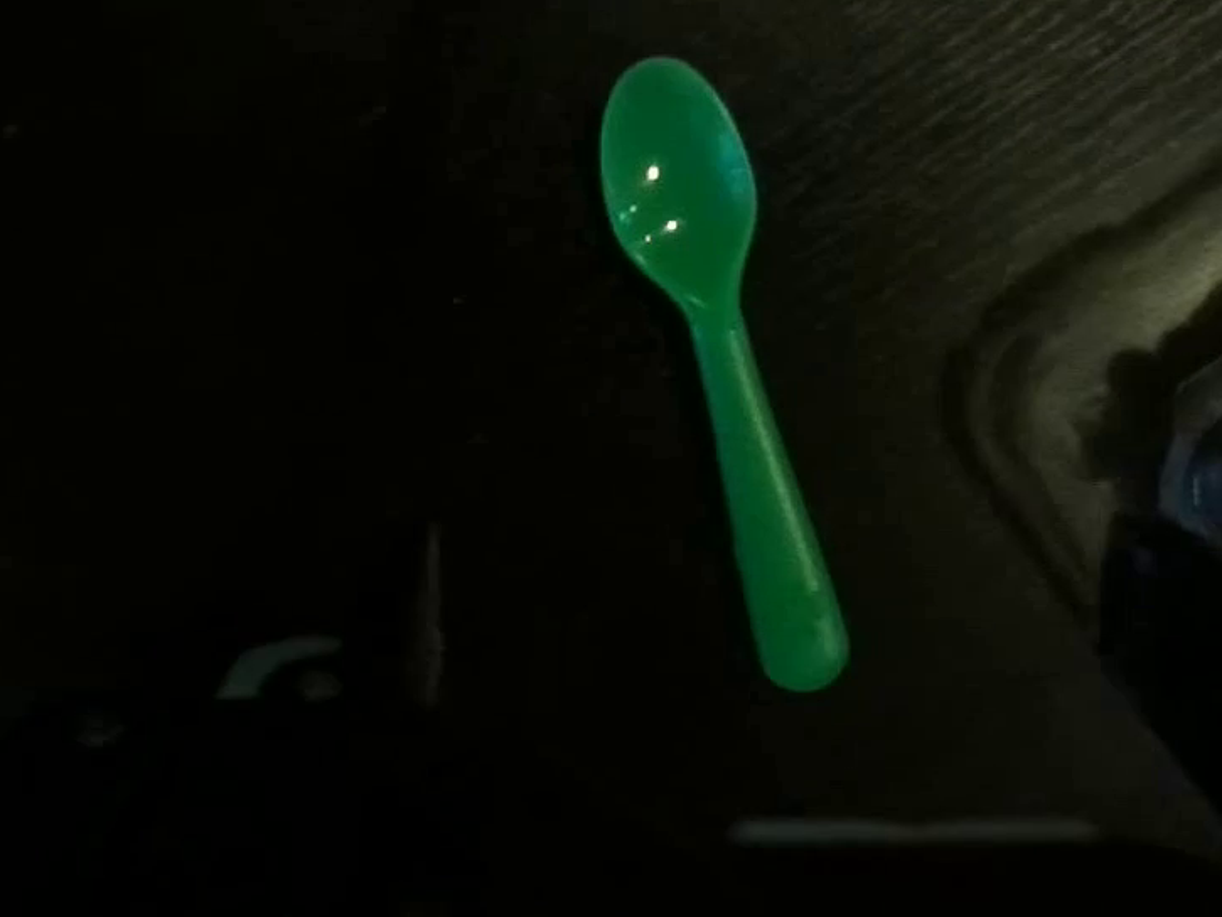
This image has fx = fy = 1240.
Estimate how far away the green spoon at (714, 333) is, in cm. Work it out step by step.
True size: about 15.8 cm
Edge pixels: (646, 60), (804, 691)
Size in pixels = sqrt((804 - 646)^2 + (691 - 60)^2) = 650 px
Depth = focal length * true size / size in pixels = 1240 * 15.8 / 650 = 30.1 cm
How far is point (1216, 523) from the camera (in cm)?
28.4
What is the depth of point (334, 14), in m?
0.28
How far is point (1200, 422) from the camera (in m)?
0.29
